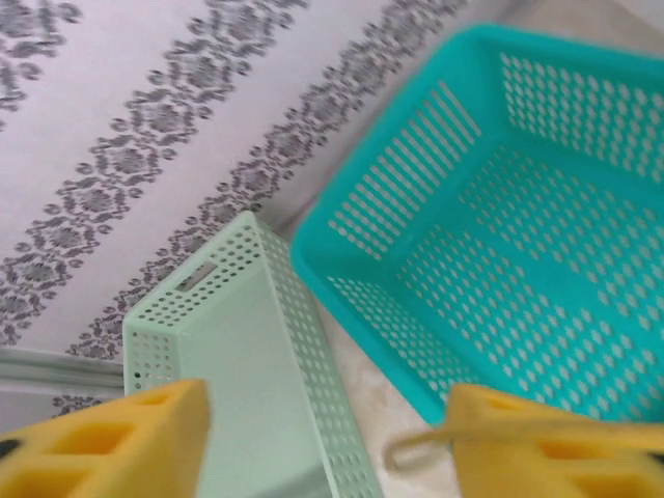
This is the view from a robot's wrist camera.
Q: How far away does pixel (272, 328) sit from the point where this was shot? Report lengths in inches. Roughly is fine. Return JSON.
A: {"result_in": 20}
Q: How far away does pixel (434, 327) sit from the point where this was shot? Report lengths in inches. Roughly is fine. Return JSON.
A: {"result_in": 15}
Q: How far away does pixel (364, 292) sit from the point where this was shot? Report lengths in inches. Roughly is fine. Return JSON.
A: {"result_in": 15}
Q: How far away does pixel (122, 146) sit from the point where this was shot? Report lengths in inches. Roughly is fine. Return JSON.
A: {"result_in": 16}
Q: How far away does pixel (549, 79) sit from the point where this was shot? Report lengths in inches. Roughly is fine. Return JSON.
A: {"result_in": 12}
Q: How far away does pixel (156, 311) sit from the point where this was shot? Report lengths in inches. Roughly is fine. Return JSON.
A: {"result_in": 22}
